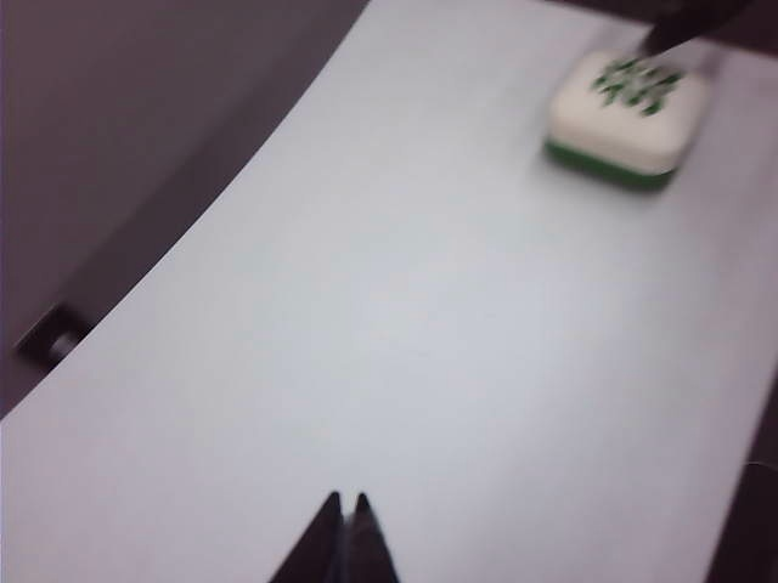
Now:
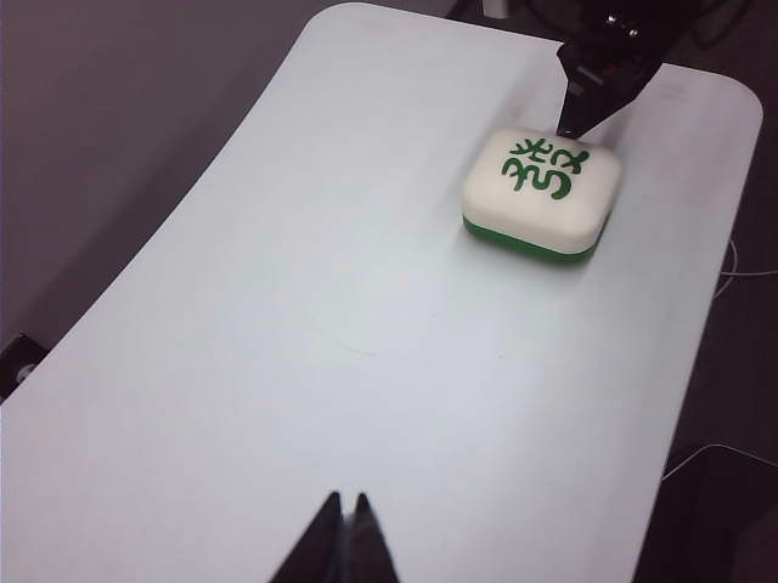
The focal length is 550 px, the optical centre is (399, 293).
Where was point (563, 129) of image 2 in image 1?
moved
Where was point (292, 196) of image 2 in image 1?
[355, 169]
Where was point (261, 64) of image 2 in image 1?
[319, 30]
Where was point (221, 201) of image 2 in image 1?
[282, 170]
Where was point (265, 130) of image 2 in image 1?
[329, 98]
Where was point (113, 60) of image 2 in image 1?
[173, 17]
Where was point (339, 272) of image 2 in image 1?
[402, 253]
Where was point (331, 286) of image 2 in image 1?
[393, 266]
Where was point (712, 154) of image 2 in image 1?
out of view
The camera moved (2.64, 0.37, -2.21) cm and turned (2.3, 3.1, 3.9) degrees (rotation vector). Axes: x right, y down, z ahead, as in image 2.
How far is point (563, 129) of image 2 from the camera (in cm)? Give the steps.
Match in image 1: it moved, so can't triangulate
Depth ≈ 42.1 cm
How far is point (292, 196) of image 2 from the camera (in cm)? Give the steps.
Match in image 1: (355, 169)
Lens distortion: small
With the camera's turn undone = (355, 169) rotated by (-2.3, -3.1, -3.9) degrees = (318, 196)
Parallax in x = 318 - 292 = 26 px
Pixels from centre = 318 - 399 = -81 px
Depth = (focal length * move right - pixels from centre * move ahead) / parallax = (550 * 2.64 - (-81) * (-2.21)) / 26 = (1452 - 179.01) / 26 = 1272.99 / 26 = 49.0 cm
